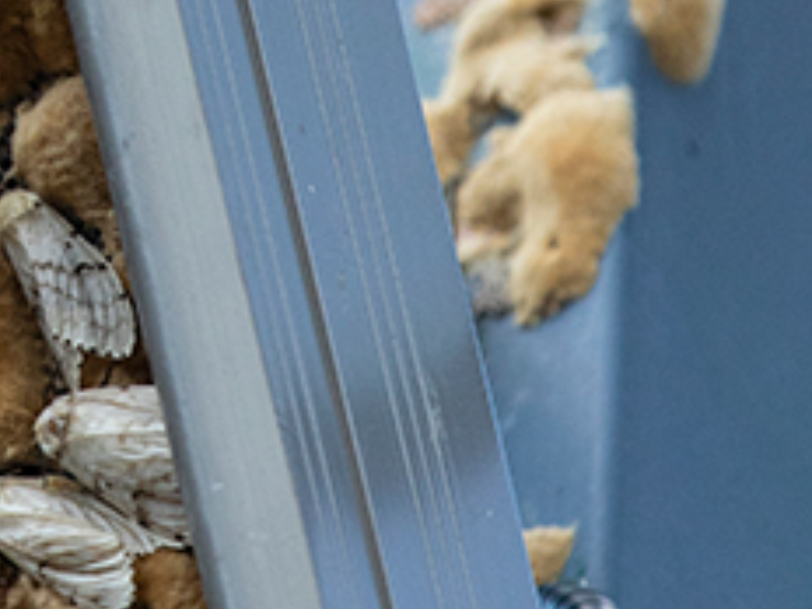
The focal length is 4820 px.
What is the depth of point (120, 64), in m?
0.475
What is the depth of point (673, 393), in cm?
61.7
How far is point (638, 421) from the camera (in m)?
0.607
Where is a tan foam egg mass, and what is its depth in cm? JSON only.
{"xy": [551, 197], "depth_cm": 62.4}
